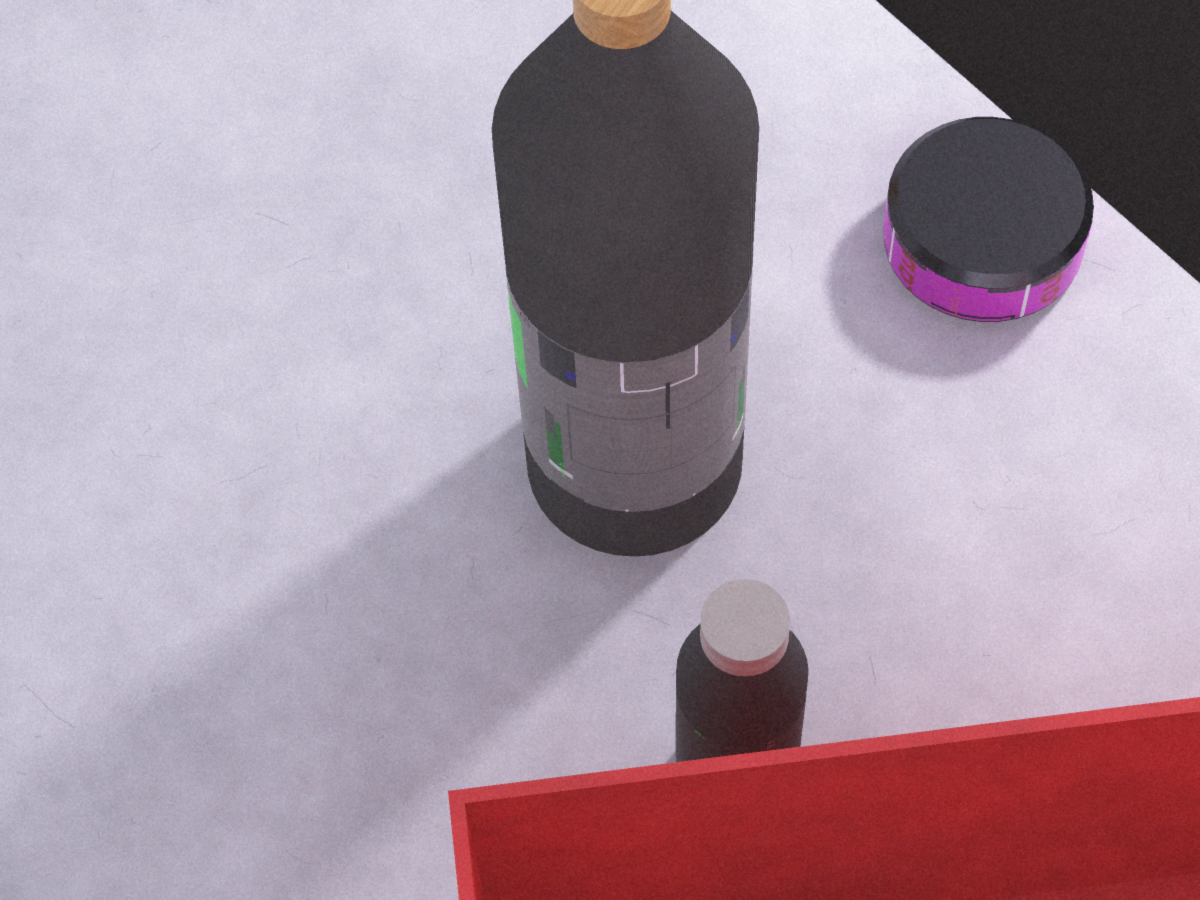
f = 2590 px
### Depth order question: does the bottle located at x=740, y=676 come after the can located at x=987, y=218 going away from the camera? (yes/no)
No

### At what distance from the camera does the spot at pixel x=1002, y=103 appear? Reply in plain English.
Approximately 1837 mm.

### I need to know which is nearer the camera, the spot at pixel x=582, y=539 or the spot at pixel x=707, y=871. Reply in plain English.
The spot at pixel x=707, y=871 sits closer.

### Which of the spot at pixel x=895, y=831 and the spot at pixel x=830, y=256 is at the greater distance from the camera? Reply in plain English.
The spot at pixel x=830, y=256 is the more distant one.

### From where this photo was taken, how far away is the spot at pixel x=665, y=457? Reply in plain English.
965 mm, roughly.

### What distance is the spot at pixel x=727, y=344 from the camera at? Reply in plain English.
I'd estimate 921 mm.

